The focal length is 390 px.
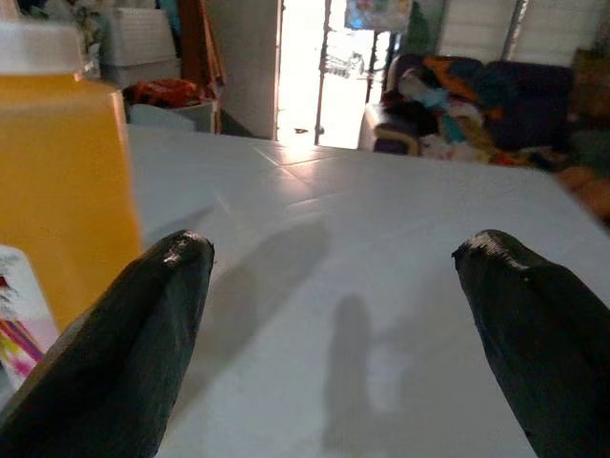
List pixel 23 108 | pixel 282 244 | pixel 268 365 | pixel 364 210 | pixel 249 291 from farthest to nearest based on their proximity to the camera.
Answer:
pixel 364 210 → pixel 282 244 → pixel 249 291 → pixel 268 365 → pixel 23 108

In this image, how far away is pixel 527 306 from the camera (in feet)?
0.24

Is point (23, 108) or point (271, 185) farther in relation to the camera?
point (271, 185)

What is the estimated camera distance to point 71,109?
0.11 m

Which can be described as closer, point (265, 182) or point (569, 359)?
point (569, 359)

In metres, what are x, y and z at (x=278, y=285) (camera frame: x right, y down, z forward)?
(-0.019, 0.045, 0.288)

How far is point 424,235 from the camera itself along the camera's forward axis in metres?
0.38

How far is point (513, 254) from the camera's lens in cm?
8.3

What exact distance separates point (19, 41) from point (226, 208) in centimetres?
29.7

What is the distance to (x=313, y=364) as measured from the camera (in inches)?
8.79

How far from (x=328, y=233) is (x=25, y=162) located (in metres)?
0.28

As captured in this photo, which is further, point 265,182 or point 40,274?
point 265,182

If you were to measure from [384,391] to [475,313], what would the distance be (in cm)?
13.3

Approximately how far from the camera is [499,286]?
83 millimetres

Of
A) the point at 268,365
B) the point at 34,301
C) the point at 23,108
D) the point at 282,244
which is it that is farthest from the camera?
the point at 282,244

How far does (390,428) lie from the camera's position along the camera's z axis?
0.624ft

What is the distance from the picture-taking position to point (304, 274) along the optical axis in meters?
0.30

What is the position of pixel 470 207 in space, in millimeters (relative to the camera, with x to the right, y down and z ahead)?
(192, -20, 445)

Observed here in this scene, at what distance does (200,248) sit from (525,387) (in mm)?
74

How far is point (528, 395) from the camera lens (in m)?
0.07

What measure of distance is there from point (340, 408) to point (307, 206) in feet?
0.80

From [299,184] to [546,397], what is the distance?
1.343 ft

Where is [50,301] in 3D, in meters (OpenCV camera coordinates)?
(-0.081, 0.024, 0.122)
